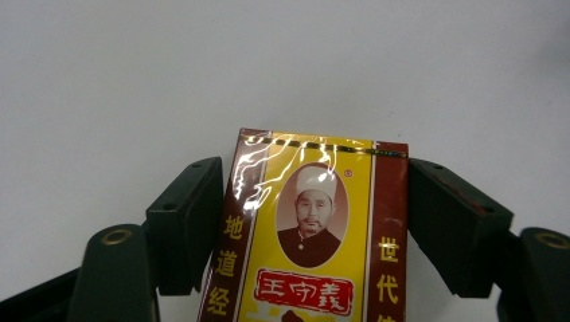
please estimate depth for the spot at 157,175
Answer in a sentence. The distance between the camera and the spot at 157,175 comes out to 12.9 cm.
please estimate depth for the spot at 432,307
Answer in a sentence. The distance between the camera and the spot at 432,307 comes out to 10.1 cm.
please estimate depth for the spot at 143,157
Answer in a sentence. The distance between the camera and the spot at 143,157 comes out to 13.3 cm.
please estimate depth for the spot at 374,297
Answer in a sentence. The distance between the camera and the spot at 374,297 comes out to 8.3 cm.
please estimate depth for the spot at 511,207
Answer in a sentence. The distance between the camera and the spot at 511,207 comes out to 11.0 cm.
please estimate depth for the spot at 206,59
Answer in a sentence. The distance between the camera and the spot at 206,59 comes out to 14.8 cm.
